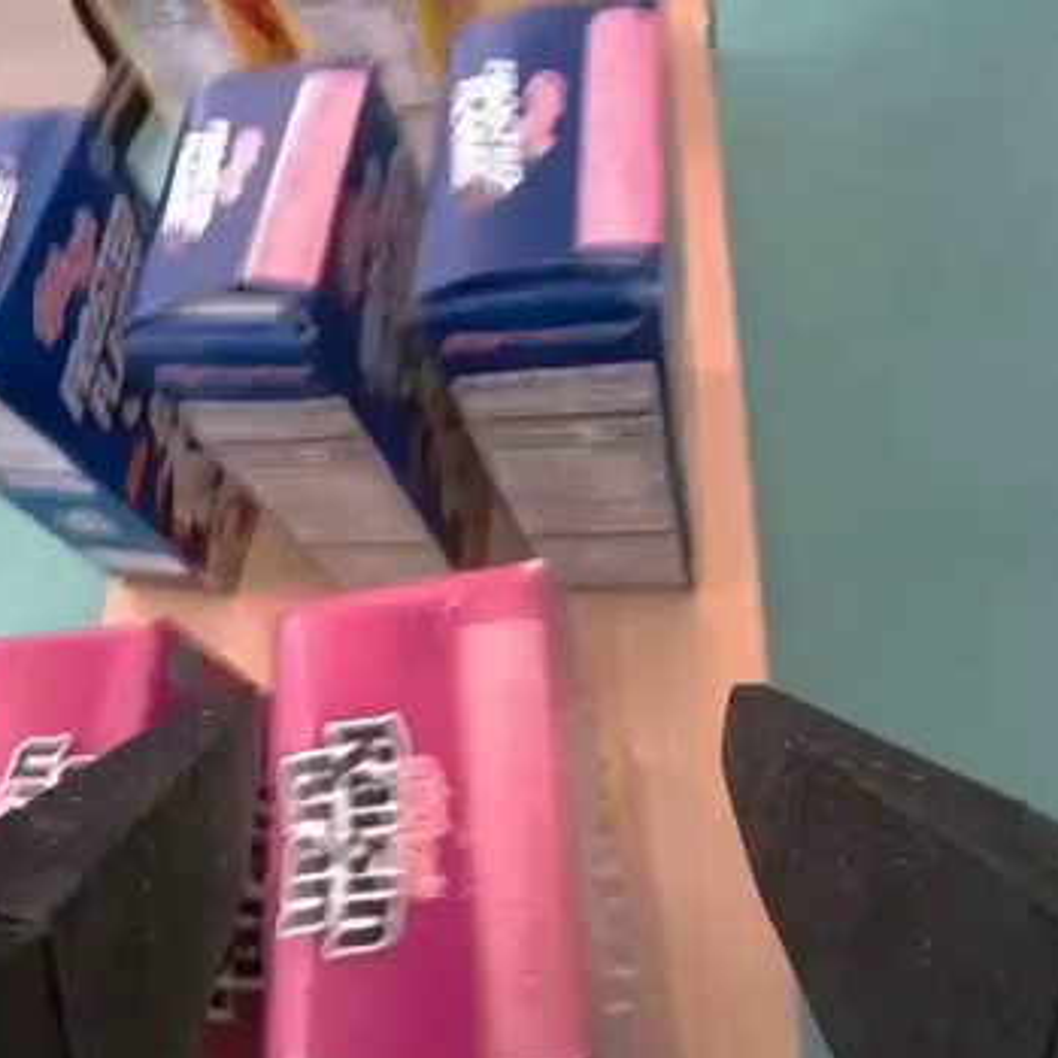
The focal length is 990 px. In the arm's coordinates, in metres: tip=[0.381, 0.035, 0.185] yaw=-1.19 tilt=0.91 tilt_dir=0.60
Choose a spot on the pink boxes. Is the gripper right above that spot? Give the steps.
Pink boxes: at (413, 820)
Where the gripper would land: (527, 777)
Offset right in the picture ≈ -0.015 m
Offset up in the picture ≈ -0.005 m
Picture right, in the arm's axes = (cos(yaw), sin(yaw)) = (cos(-1.19), sin(-1.19)) = (0.372, -0.928)
Picture up, in the arm's axes = (-sin(yaw), cos(yaw)) = (0.928, 0.372)
Move = offset right × picture right + offset up × picture up = -0.015 × (0.372, -0.928) + (-0.005) × (0.928, 0.372) = (-0.010, 0.012) m
Goal = tip + move = (0.381, 0.035) + (-0.010, 0.012) = (0.371, 0.047) m
Distance to move = √((-0.010)² + 0.012²) = 0.016 m
Lined up (within 0.02 m)? 0.016 < 0.02, so yes
